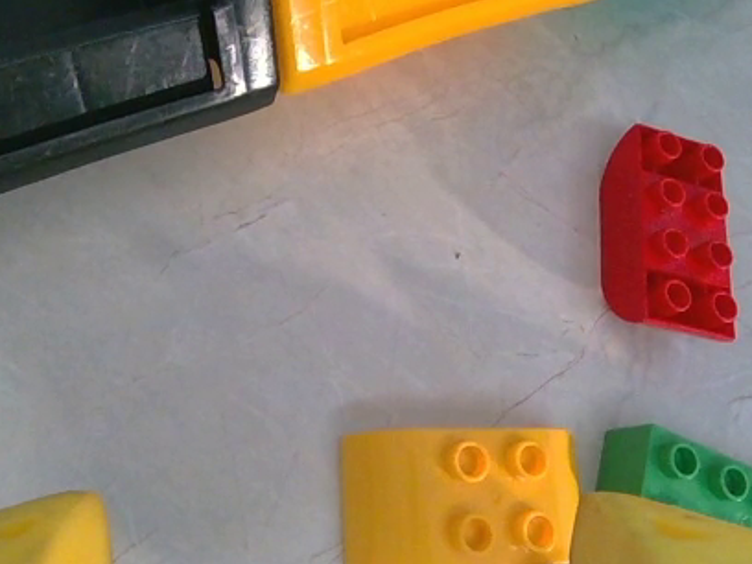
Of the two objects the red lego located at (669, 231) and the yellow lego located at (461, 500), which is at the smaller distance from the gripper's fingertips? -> yellow lego
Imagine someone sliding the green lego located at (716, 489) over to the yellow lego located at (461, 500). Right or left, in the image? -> left
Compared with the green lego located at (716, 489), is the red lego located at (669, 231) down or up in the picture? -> up
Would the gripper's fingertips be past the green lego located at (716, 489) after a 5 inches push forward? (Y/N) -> Y
